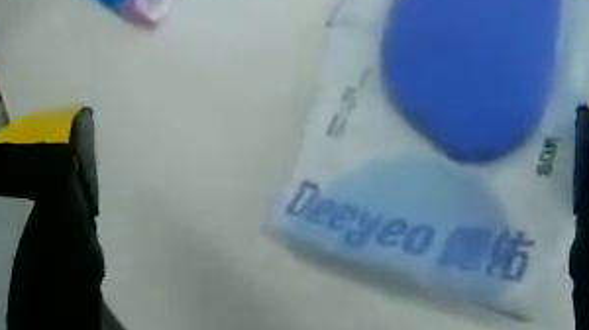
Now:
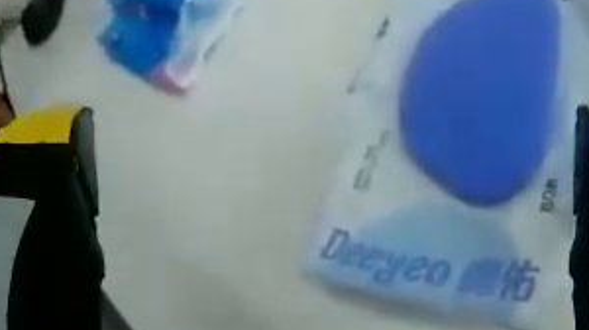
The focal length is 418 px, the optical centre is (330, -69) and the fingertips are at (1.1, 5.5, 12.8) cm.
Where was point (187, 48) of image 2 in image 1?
out of view
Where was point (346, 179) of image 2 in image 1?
[319, 124]
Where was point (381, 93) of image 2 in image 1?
[363, 28]
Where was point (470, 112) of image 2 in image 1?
[461, 54]
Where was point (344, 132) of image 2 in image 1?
[320, 71]
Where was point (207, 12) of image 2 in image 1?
out of view
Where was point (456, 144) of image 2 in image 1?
[445, 90]
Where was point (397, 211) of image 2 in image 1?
[375, 163]
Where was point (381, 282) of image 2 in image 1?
[352, 245]
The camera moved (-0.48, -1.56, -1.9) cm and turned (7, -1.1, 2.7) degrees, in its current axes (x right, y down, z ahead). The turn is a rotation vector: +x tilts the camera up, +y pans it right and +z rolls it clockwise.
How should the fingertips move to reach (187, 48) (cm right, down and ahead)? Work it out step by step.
In image 1: out of view, so can't triangulate
Estimated depth ≈ 26.7 cm
Right of the camera ≈ -9.9 cm
Down from the camera ≈ 8.0 cm
Offset = (right, down, depth) - fingertips = (-9.9, 8.0, 26.7) - (1.1, 5.5, 12.8) = (-11.0, 2.5, 13.9) cm
Would the fingertips close on that exact spot? no
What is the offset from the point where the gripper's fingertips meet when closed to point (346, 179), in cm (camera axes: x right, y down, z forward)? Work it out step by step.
In image 1: (319, 124)
Lens distortion: too large to triangulate
Estimated depth ≈ 16.6 cm
Right of the camera ≈ 0.7 cm
Down from the camera ≈ 11.3 cm
Offset = (right, down, depth) - fingertips = (0.7, 11.3, 16.6) - (1.1, 5.5, 12.8) = (-0.4, 5.8, 3.8) cm
Would the fingertips close on that exact spot? no
